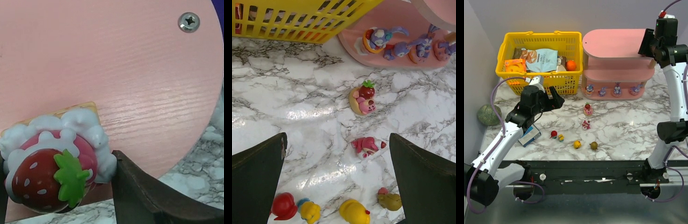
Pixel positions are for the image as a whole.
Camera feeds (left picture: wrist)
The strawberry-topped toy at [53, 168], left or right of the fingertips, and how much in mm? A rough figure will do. left by 1 mm
